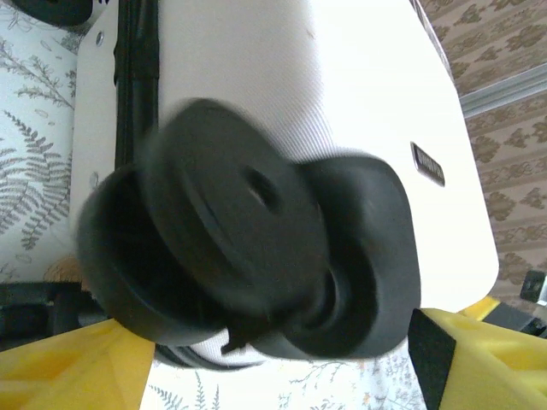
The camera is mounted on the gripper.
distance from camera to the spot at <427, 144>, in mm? Close to 185 mm.
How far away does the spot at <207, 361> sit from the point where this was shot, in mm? Its depth is about 151 mm.
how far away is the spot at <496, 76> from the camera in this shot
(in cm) 73.0 cm or so.
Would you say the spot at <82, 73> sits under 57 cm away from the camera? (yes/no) yes
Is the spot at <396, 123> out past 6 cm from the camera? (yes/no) yes
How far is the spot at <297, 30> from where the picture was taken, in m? I'd say 0.113 m.
